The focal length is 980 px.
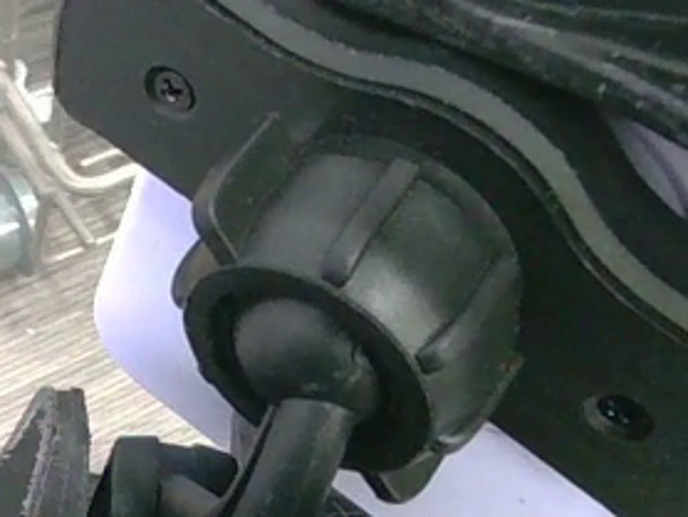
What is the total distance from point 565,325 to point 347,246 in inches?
0.89

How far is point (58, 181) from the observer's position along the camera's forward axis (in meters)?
0.20

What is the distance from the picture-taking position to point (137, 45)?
0.09 m

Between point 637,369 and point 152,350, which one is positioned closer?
point 637,369

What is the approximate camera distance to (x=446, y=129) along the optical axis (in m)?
0.08

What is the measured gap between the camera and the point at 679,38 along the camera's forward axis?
7.1 centimetres

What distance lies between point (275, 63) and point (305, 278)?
0.02 meters

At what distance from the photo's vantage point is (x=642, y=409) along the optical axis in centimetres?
9.3

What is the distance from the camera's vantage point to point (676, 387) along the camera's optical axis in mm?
89

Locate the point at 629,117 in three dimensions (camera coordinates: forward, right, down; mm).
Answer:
(75, 20, -10)

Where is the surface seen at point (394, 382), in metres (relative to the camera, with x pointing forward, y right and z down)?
(0.082, 0.004, 0.010)

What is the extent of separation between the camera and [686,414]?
0.296 ft

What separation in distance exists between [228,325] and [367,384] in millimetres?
14

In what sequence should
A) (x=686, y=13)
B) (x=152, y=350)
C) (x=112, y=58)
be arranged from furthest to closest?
1. (x=152, y=350)
2. (x=112, y=58)
3. (x=686, y=13)

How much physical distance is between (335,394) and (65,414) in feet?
0.20

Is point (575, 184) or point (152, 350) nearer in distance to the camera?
point (575, 184)

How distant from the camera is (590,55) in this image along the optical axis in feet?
0.24

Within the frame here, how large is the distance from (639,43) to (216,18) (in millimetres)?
34

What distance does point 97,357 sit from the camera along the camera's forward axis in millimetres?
285

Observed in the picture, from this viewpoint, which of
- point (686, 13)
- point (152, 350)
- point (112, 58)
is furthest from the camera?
point (152, 350)

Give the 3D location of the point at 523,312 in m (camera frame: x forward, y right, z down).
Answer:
(0.091, 0.016, 0.005)

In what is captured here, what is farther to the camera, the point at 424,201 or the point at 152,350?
the point at 152,350
